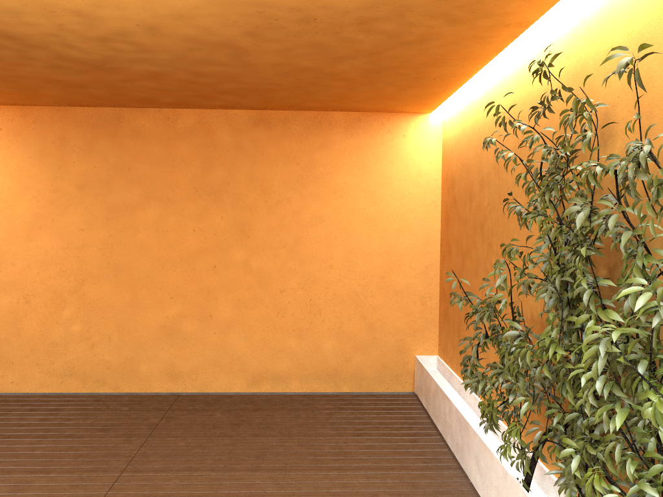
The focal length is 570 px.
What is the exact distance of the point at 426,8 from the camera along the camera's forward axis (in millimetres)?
3111

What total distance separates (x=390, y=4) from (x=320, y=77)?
1642 mm

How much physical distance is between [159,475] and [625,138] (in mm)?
3659

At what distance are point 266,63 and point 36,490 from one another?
3.37 metres

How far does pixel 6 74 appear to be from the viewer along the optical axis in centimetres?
462

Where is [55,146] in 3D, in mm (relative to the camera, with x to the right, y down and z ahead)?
(-2864, -1057, 5954)

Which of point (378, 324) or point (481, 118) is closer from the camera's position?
point (481, 118)

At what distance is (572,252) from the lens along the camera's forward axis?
2362mm

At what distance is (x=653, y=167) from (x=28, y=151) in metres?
5.76

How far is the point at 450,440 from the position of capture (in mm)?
4649

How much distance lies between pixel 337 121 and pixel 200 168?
5.00 ft

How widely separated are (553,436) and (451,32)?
2374 millimetres

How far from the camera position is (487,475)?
12.2 ft

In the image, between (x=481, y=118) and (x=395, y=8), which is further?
(x=481, y=118)

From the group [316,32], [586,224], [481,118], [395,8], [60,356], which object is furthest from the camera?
[60,356]

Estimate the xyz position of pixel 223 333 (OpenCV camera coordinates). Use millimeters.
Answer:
(-1149, 908, 6120)

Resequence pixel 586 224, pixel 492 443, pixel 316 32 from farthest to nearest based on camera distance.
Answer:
pixel 492 443, pixel 316 32, pixel 586 224

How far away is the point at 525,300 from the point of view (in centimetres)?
375

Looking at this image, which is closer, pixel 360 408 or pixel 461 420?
pixel 461 420

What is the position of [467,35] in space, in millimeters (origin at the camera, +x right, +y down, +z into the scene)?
(837, -1317, 3545)

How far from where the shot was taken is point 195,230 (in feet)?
19.9

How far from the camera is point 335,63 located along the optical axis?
420 centimetres

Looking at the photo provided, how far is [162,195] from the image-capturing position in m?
6.02
